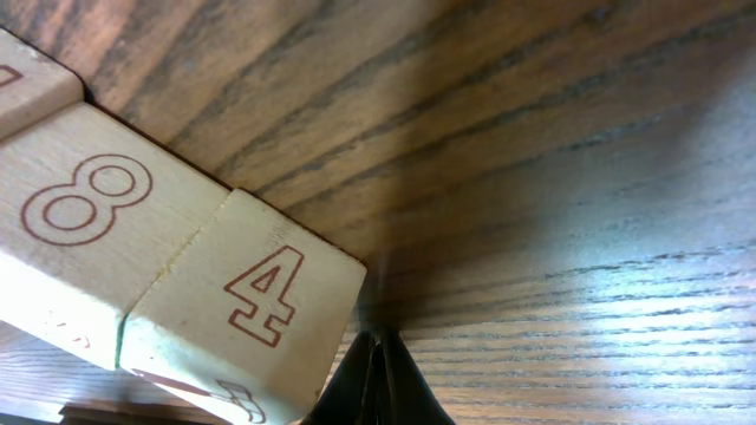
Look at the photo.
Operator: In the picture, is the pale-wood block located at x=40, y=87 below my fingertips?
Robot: No.
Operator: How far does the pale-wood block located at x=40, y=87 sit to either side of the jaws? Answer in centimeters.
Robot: Left 5.4 cm.
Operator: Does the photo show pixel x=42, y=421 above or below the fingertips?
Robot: Below.
